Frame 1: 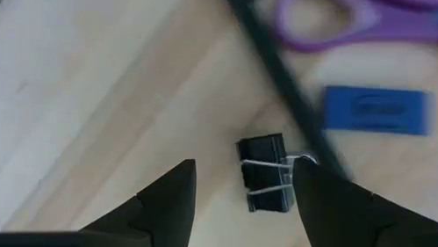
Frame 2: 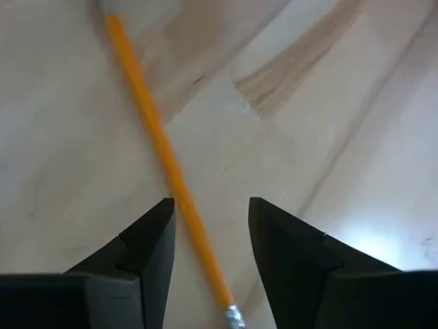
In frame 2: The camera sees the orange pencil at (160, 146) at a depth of 152 millimeters.
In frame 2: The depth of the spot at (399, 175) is 256 millimeters.
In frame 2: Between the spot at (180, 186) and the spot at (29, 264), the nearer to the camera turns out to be the spot at (29, 264).
